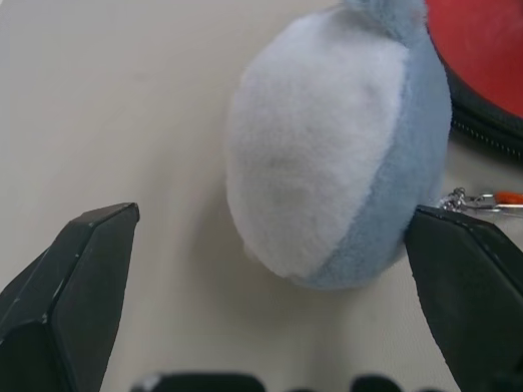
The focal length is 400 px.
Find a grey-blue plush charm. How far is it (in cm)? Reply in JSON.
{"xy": [336, 150], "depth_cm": 8.7}
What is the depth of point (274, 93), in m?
0.095
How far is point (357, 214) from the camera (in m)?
0.090
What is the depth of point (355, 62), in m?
0.087
